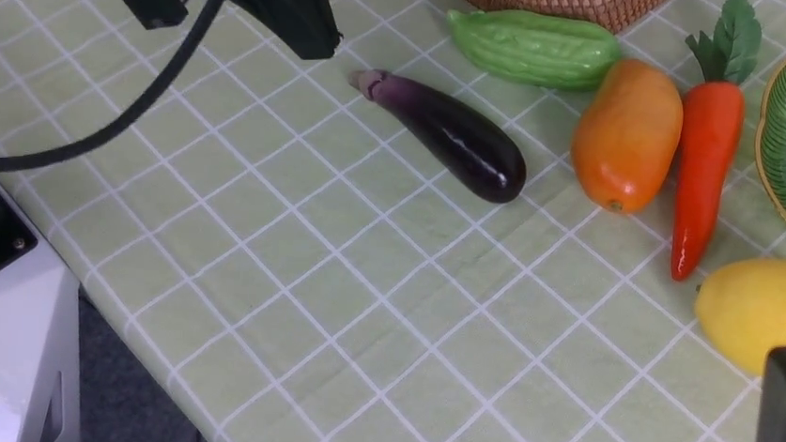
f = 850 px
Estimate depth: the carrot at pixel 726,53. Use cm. 59.3 cm.
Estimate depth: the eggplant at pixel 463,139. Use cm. 55.7 cm.
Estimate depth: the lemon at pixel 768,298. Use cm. 45.2 cm.
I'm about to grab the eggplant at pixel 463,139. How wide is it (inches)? 1.5 in.
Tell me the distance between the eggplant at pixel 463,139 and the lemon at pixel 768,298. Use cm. 21.7 cm.
